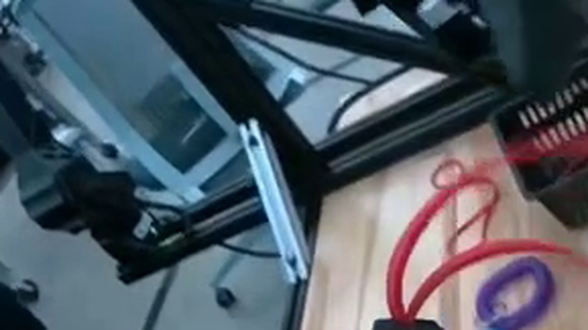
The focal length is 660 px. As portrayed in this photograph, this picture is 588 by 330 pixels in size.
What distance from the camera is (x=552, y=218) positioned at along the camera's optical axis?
1.468ft

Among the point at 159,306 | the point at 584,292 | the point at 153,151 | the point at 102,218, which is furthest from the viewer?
the point at 159,306

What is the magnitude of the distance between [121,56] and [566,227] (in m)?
1.640

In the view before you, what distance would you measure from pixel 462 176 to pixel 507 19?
1.252 ft

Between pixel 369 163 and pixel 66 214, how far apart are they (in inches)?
12.65

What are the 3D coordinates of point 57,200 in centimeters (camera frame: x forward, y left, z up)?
(68.5, 23.6, -3.8)

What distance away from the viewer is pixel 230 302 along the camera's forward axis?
224.1cm

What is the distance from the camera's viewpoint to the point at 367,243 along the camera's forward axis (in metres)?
0.559

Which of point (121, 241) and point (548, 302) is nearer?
point (548, 302)

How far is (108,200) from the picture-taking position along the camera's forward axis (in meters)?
0.745

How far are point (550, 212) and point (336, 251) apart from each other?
0.640ft

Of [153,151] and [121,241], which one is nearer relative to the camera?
[121,241]

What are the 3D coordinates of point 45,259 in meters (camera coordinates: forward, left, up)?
(3.664, 1.340, -0.521)

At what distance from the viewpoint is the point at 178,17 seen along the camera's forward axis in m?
0.567

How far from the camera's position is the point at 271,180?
0.607 m

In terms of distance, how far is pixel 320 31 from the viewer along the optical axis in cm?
56.0

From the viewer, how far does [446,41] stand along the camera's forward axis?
0.848 ft
